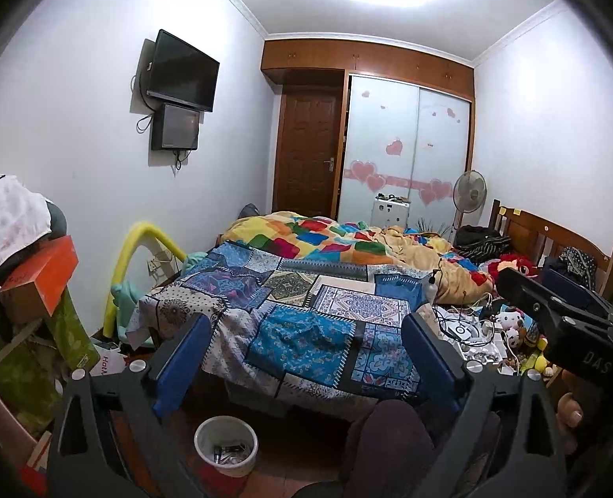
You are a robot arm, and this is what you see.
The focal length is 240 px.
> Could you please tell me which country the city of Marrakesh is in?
Morocco.
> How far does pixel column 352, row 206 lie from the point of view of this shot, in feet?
Roughly 8.6 feet.
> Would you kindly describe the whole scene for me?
This is a cluttered bedroom with pale walls, a bed covered in colourful bedding, and a tall wardrobe with heart-decorated sliding doors beside a brown wooden door. Soft toys, cables and other items are piled on the right, and a white bin stands on the floor in front. Black robotic or gripper parts are visible at the edges of the view.
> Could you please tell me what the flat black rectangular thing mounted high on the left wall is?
It looks like a flat-screen television.
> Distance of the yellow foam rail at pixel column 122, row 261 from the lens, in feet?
Roughly 3.4 feet.
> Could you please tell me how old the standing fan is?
I'm sorry, but the fan's age can't be told from the photo.
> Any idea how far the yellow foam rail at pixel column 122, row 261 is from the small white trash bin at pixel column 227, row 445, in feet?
Roughly 3.4 feet.
